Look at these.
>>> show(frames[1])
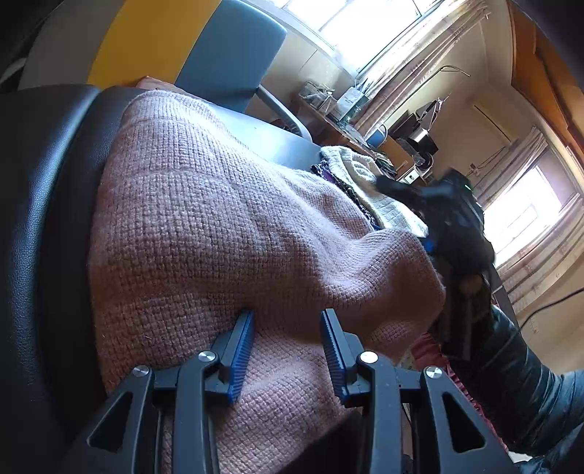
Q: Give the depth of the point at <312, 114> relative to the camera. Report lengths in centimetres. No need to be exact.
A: 118 centimetres
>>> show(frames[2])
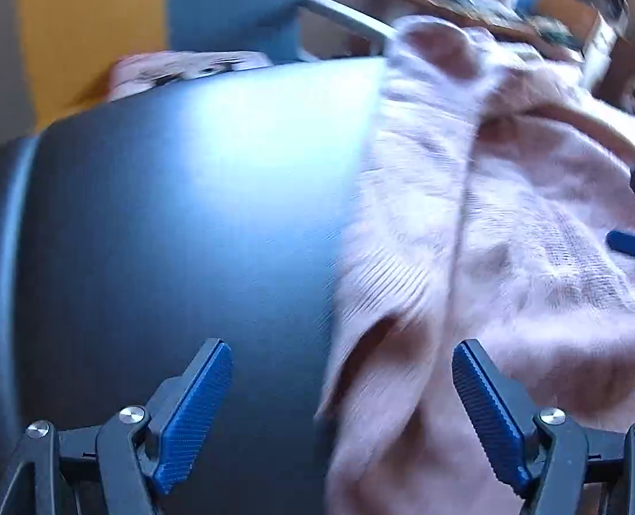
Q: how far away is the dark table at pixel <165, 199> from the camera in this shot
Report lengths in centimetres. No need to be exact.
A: 28 centimetres
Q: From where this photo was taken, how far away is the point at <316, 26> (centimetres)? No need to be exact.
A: 117 centimetres
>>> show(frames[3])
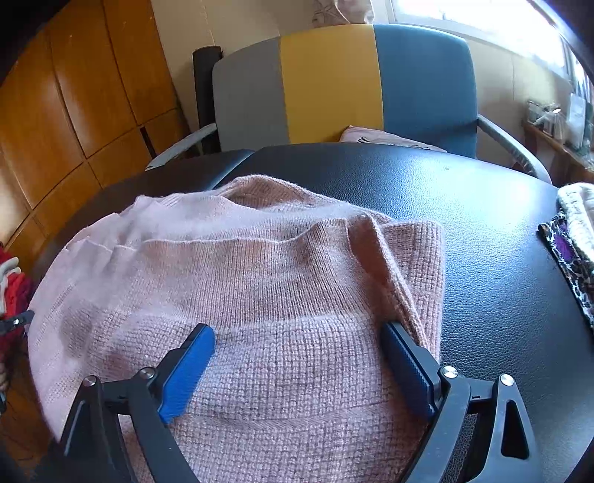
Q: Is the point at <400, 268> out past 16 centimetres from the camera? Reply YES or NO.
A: NO
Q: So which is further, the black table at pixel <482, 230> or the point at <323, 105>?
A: the point at <323, 105>
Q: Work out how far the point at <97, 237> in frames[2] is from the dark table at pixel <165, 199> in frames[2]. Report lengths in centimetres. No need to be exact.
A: 7 centimetres
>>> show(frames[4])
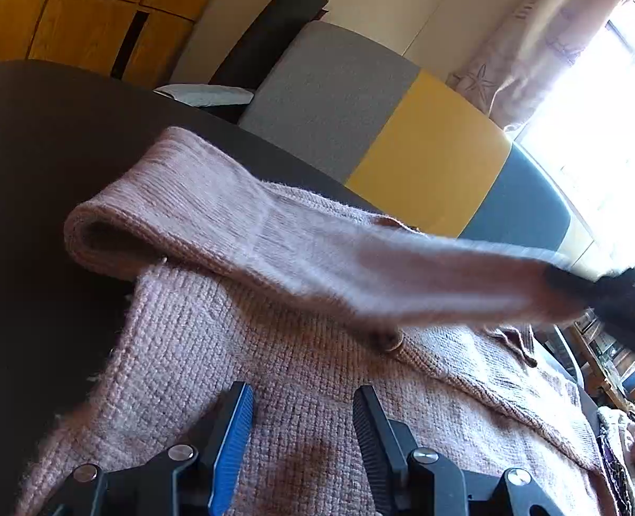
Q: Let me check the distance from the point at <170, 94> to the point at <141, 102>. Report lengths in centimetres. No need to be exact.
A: 16 centimetres
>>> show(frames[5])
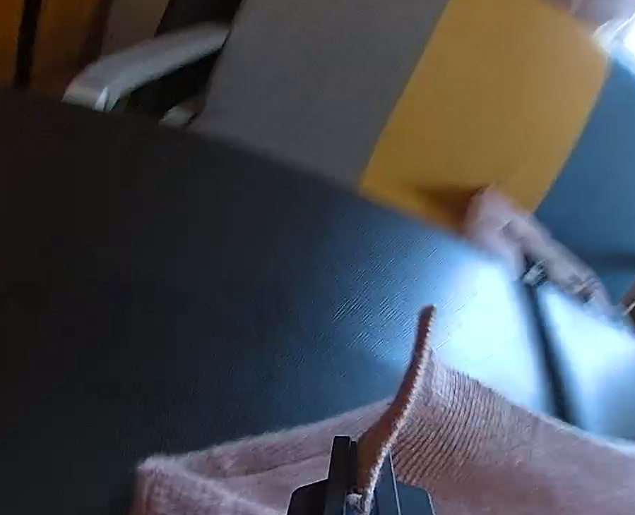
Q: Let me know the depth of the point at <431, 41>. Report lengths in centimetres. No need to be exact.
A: 75 centimetres
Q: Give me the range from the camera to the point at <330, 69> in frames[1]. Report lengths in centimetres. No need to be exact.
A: 116 centimetres
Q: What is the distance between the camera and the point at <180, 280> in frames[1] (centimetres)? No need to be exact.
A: 8 centimetres
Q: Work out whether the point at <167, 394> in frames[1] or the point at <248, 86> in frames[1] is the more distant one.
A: the point at <248, 86> in frames[1]
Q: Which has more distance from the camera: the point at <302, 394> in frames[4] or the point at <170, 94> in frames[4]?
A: the point at <170, 94> in frames[4]
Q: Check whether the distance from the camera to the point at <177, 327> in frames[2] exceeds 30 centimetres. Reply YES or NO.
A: NO
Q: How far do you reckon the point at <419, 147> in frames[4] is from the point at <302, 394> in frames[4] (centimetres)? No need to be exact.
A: 91 centimetres
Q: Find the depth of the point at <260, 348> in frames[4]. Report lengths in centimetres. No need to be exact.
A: 13 centimetres
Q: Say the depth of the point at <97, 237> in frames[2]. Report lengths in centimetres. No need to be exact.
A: 25 centimetres
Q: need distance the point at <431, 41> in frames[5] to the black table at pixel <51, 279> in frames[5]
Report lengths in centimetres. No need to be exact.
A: 78 centimetres
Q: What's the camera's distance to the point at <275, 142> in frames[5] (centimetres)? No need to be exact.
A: 86 centimetres
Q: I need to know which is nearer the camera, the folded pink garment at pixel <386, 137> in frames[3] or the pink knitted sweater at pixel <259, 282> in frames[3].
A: the pink knitted sweater
